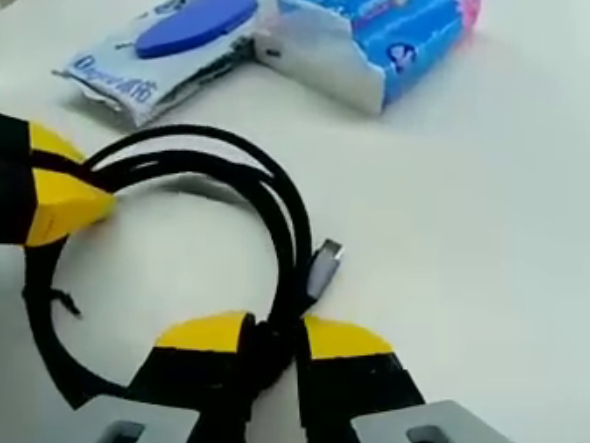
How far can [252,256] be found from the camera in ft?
0.529

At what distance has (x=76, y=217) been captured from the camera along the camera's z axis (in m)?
0.151

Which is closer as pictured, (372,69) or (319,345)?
(319,345)

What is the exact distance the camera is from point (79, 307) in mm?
152

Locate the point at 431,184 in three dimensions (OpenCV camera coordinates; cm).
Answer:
(6.7, -1.6, 17.2)

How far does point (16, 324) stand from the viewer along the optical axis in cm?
14.6

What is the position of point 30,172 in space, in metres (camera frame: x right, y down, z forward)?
(-0.118, -0.017, 0.134)

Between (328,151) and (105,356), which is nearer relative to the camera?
(105,356)

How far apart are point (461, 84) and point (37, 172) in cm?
24.4

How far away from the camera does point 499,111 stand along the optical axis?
193mm

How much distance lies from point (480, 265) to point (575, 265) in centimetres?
5.2

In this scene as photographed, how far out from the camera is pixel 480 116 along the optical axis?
192 mm

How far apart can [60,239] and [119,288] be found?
0.045m

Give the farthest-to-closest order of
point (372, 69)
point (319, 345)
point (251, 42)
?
1. point (251, 42)
2. point (372, 69)
3. point (319, 345)

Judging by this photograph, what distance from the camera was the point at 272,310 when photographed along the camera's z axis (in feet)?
0.440

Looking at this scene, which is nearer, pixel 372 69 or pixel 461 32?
pixel 372 69

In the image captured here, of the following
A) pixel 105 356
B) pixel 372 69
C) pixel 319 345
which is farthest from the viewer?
pixel 372 69

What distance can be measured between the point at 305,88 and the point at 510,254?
0.489ft

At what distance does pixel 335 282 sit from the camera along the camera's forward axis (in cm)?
15.1

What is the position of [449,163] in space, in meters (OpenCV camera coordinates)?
(0.079, -0.027, 0.177)

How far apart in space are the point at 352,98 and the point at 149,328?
15.4 cm

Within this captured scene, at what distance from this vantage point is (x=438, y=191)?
169mm

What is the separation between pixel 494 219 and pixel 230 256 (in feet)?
0.403
